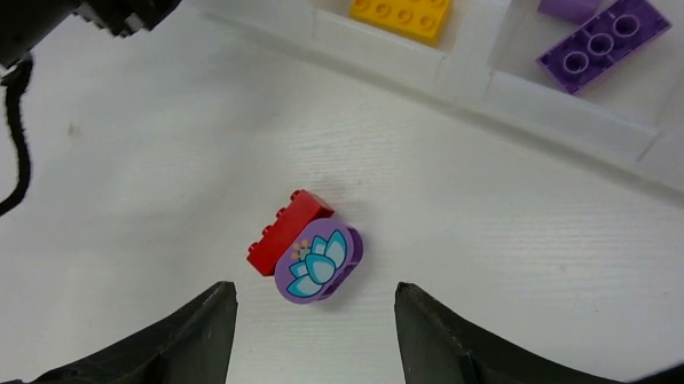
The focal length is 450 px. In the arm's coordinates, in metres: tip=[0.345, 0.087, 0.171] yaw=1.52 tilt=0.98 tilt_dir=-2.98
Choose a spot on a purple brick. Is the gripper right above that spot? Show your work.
Purple brick: at (631, 23)
Where the gripper would land: (393, 279)
Offset right in the image ~ 0.144 m
Offset up in the image ~ 0.145 m
Image right, in the arm's axes = (cos(yaw), sin(yaw)) = (cos(1.52), sin(1.52)) = (0.051, 0.999)
Image up, in the arm's axes = (-sin(yaw), cos(yaw)) = (-0.999, 0.051)
Move = offset right * image right + offset up * image up = 0.144 * (0.051, 0.999) + 0.145 * (-0.999, 0.051) = (-0.138, 0.151) m
Target = tip + move = (0.345, 0.087) + (-0.138, 0.151) = (0.207, 0.238) m
Distance to move = sqrt((-0.138)**2 + 0.151**2) = 0.205 m
Lined up (within 0.02 m)? 0.205 >= 0.02, so no
